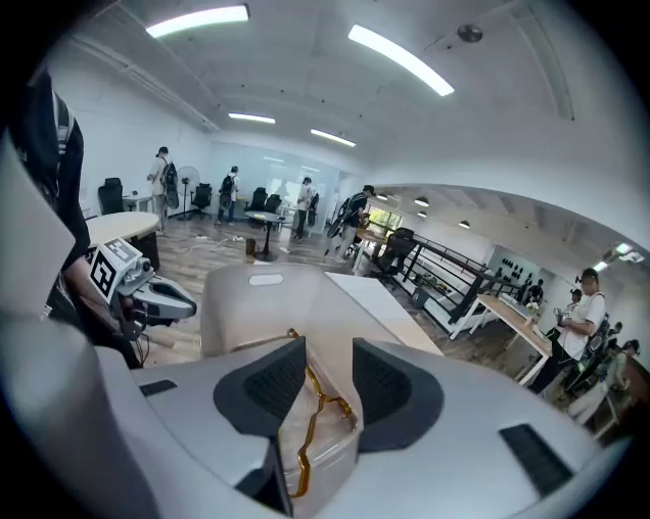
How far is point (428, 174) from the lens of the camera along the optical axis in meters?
3.133

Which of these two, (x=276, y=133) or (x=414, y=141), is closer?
(x=414, y=141)

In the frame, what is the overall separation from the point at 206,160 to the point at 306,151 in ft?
12.763

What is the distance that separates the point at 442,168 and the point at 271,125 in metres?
5.688

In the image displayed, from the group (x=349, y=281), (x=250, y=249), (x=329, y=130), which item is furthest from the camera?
(x=329, y=130)

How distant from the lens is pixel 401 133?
3888 millimetres

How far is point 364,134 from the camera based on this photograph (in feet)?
15.426

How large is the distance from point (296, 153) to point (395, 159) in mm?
3569

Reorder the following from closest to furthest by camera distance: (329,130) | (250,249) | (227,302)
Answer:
(227,302) < (250,249) < (329,130)

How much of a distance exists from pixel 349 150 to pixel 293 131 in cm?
224.3

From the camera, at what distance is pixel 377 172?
535.1 centimetres

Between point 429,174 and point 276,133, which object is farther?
point 276,133

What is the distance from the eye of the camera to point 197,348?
101.5 centimetres

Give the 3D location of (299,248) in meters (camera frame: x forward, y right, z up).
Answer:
(4.076, -0.669, 0.287)

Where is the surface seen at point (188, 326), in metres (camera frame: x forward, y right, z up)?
(1.163, -1.359, -0.661)

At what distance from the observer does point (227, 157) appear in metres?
4.688

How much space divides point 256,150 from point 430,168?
5.844 metres

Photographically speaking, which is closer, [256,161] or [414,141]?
[414,141]

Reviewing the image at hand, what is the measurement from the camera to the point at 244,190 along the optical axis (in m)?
5.336

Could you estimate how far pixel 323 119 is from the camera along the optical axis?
14.471 feet

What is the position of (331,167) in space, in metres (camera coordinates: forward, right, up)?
(5.732, 0.268, 3.760)

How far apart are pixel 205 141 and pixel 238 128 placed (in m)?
1.370

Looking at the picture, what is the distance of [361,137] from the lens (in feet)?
16.128
